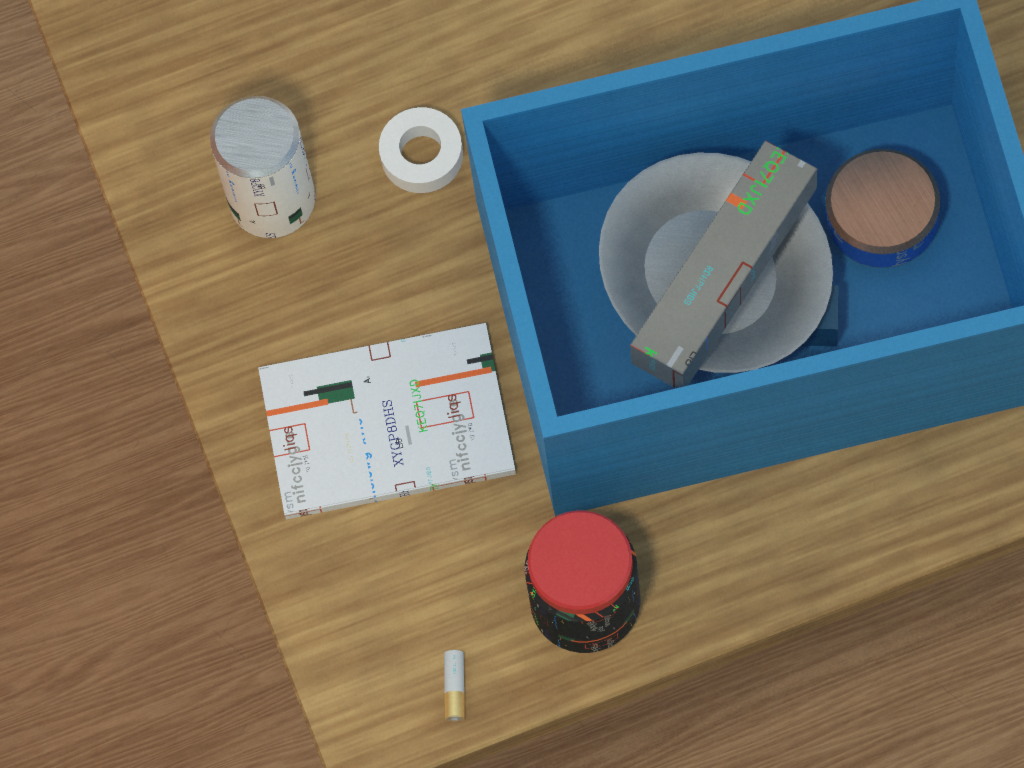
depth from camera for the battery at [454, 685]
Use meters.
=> 3.08 meters
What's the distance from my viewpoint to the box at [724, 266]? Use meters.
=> 3.08 meters
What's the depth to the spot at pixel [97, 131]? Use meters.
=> 3.27 meters
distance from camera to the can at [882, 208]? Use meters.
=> 3.17 meters
